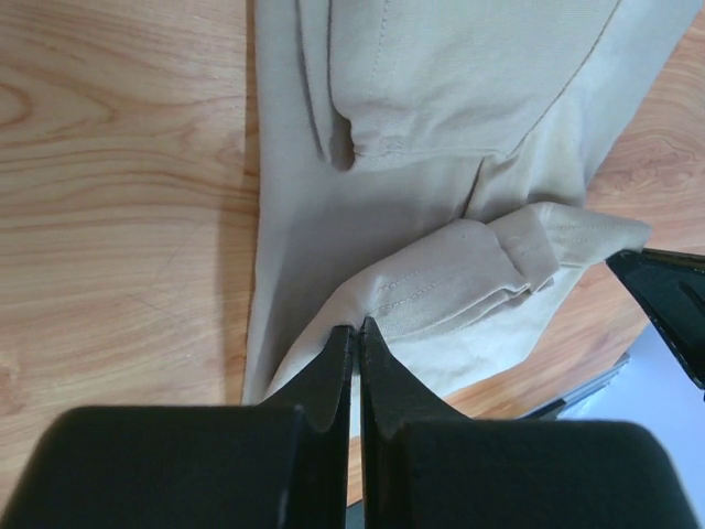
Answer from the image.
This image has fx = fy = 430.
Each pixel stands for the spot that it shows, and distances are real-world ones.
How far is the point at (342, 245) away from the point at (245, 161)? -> 59 mm
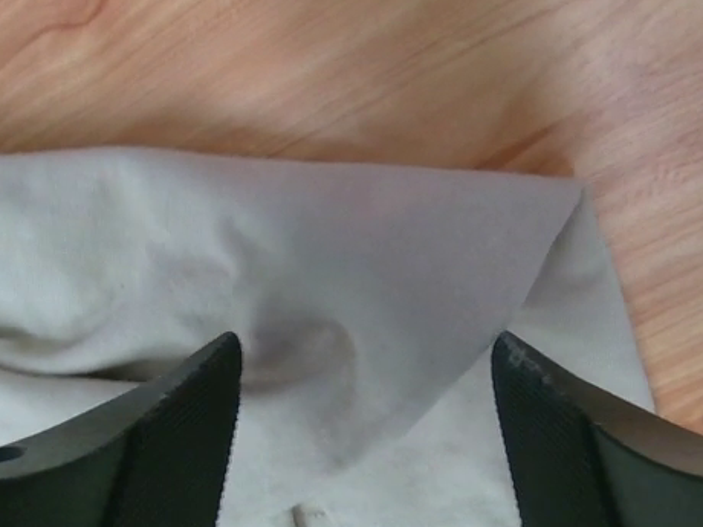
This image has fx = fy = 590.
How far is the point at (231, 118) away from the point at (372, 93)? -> 38 mm
